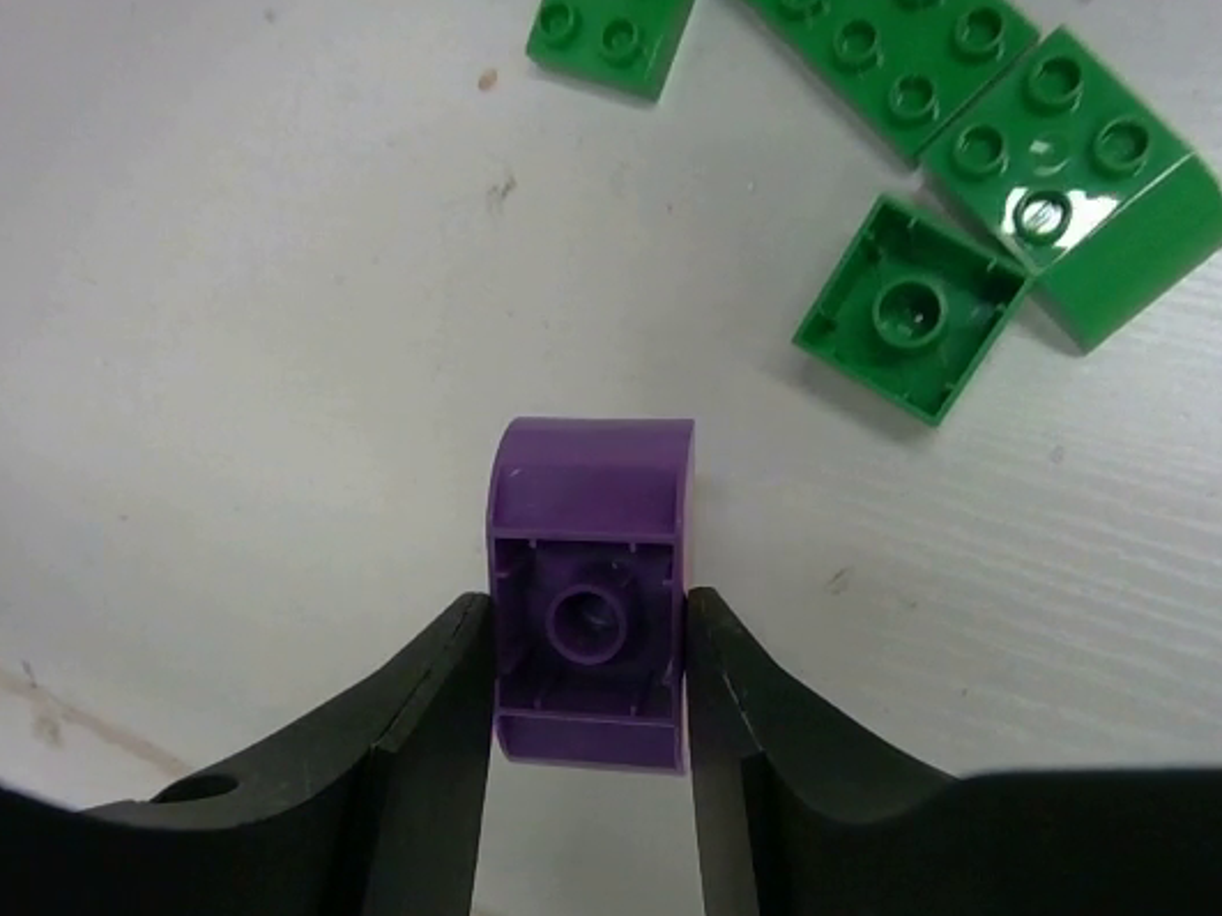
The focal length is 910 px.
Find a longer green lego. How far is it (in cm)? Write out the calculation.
Pixel: (1062, 162)
Opposite edges: (998, 86), (1168, 285)
Apparent size = sqrt((1168 - 998)**2 + (285 - 86)**2) = 262 px
Physical size ~ 4.7 cm
Distance from the camera = focal length * physical size / apparent size = 910 * 4.7 / 262 = 16.3 cm
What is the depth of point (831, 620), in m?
0.194
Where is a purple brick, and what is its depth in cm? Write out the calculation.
Pixel: (590, 495)
Opposite edges: (581, 764), (592, 421)
Apparent size = sqrt((592 - 581)**2 + (764 - 421)**2) = 343 px
Physical size ~ 5.6 cm
Distance from the camera = focal length * physical size / apparent size = 910 * 5.6 / 343 = 14.9 cm
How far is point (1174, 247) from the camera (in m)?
0.157
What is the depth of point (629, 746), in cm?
14.6
